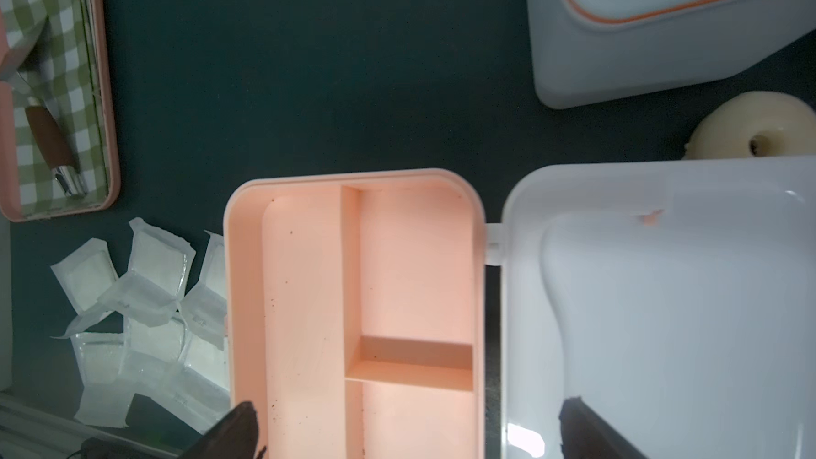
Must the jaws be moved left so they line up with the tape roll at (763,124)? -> no
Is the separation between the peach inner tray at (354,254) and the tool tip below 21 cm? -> yes
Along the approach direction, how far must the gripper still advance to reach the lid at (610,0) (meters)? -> 0.097 m
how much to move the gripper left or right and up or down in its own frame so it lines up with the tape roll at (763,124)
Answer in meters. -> right: 0.242 m / up: 0.064 m
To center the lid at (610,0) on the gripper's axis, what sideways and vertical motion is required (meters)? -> right: 0.086 m / up: 0.117 m
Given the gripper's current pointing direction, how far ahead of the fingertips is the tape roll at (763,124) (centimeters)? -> 15.9 cm
